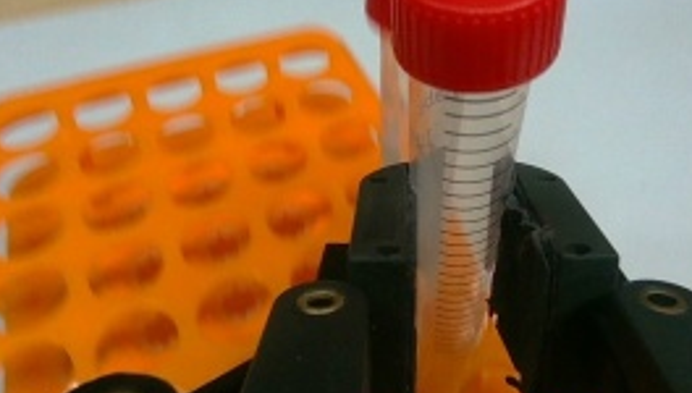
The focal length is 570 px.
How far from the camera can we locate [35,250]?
15.7 centimetres

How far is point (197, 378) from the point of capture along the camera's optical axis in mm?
126

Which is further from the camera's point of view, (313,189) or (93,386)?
(313,189)

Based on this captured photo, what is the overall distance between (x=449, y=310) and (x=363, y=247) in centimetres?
2.5

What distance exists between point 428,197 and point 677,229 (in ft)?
0.554

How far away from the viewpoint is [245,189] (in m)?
0.165

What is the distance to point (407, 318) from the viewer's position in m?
0.078

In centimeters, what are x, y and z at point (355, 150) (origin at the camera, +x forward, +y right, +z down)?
(17.4, 0.3, -1.4)

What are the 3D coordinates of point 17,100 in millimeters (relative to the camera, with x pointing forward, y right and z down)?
(196, -106, -31)

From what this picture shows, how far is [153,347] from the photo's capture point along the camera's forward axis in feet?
0.448

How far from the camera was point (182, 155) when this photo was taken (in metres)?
0.176

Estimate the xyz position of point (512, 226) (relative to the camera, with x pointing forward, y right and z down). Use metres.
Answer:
(0.083, 0.025, 0.005)

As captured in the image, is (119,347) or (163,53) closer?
(119,347)

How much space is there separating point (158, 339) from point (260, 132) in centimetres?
7.2

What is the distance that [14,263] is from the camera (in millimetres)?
152

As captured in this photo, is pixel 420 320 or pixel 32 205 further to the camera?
pixel 32 205

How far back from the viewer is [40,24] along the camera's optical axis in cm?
32.1

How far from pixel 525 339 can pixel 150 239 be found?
106 mm

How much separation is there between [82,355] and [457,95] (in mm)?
111

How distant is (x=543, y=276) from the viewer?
7.4 cm

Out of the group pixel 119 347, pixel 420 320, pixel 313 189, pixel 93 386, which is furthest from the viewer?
pixel 313 189

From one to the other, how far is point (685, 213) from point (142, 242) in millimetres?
190

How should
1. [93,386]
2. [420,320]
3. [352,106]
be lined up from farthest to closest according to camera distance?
[352,106]
[420,320]
[93,386]
